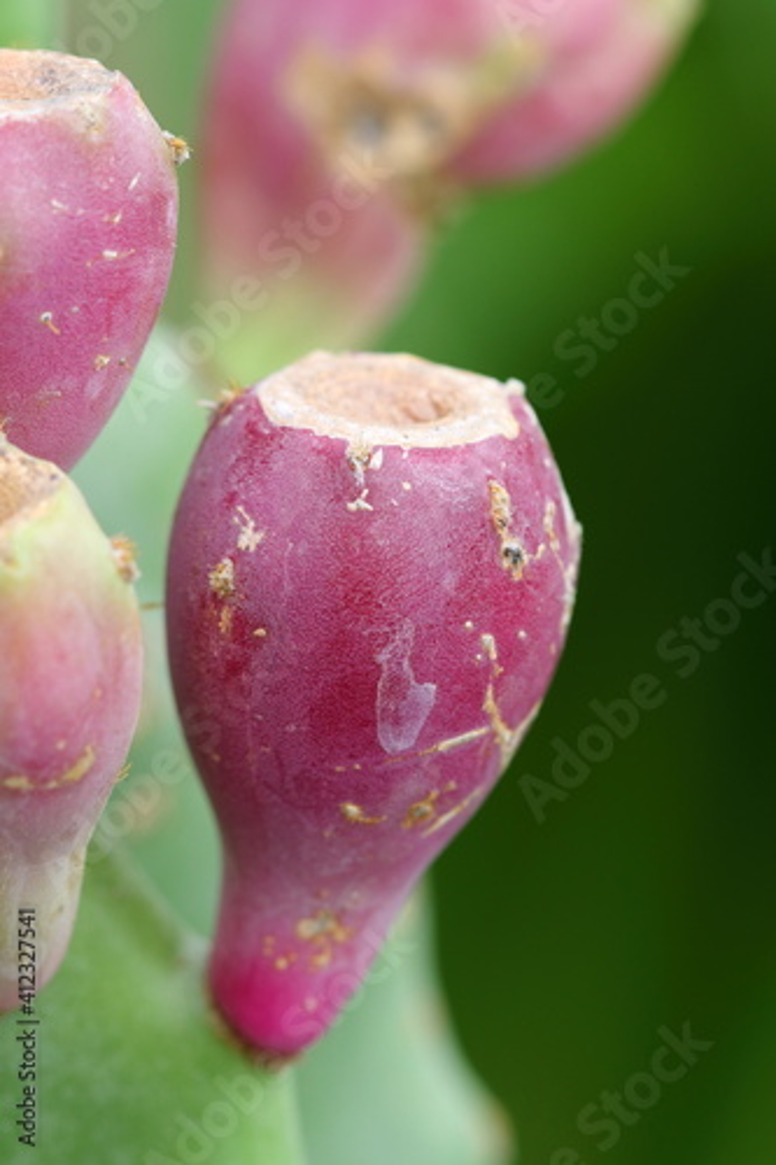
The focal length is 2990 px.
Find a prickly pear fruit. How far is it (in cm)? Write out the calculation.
Position in the image: (357, 655)
Edge pixels: (273, 1054), (413, 362)
Size in pixels = √((413 − 273)² + (1054 − 362)²) = 706 px
Actual size ≈ 6.3 cm
Distance = focal length × actual size ÷ size in pixels = 2990 × 6.3 ÷ 706 = 26.7 cm
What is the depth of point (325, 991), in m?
0.297
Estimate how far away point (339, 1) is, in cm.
38.4
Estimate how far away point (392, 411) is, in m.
0.274
